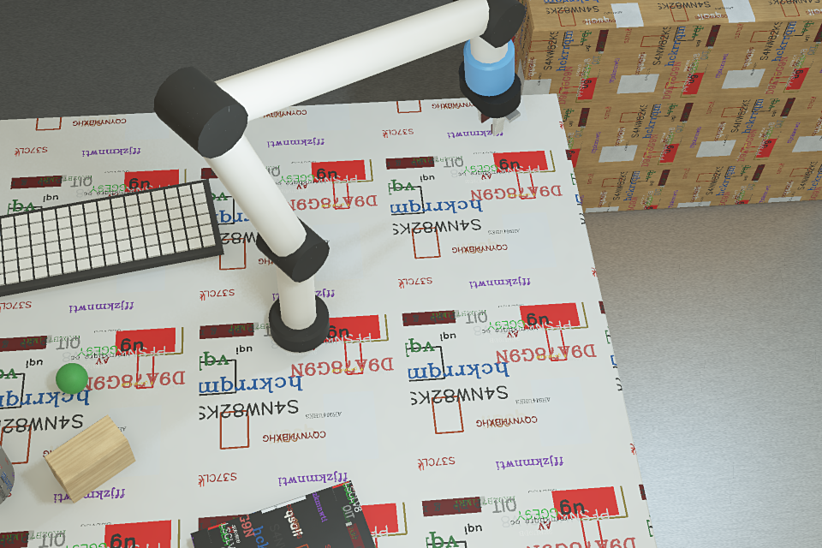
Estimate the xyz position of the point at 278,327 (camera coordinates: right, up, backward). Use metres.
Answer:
(-0.173, -0.070, -1.500)

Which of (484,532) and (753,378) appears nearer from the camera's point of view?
(484,532)

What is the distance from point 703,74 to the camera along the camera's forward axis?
8.103 feet

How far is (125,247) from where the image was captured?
158.5 cm

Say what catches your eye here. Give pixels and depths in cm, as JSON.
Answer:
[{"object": "ball", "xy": [71, 378], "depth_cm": 144.6}]

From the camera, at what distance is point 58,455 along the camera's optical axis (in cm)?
136.2

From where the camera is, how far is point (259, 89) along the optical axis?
1.107 m

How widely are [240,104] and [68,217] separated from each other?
2.085 feet

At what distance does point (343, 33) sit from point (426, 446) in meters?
1.946

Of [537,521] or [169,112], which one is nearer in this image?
[169,112]

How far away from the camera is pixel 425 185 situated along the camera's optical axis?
5.527 ft

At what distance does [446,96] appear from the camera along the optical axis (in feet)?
10.033

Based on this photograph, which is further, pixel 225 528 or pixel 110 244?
pixel 110 244

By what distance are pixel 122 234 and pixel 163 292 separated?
0.108 metres

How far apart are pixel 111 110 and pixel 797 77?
5.547ft

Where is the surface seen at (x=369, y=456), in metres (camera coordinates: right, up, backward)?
(-0.052, -0.229, -1.441)

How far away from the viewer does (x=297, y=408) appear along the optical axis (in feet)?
4.840

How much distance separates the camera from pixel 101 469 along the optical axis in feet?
4.531
